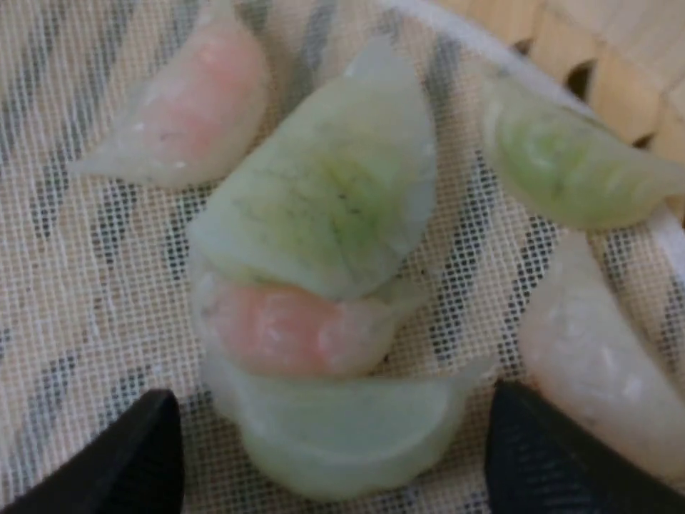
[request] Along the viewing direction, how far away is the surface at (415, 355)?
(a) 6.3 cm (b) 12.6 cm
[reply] (b) 12.6 cm
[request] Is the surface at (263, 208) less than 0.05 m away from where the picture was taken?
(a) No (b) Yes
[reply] (a) No
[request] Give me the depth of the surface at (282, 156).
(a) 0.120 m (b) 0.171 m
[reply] (a) 0.120 m
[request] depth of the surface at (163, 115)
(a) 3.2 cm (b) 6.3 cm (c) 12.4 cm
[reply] (c) 12.4 cm
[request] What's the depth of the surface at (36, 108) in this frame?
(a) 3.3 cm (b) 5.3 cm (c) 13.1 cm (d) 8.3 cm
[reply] (c) 13.1 cm
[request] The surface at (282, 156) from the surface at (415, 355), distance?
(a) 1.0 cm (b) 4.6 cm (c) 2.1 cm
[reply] (b) 4.6 cm
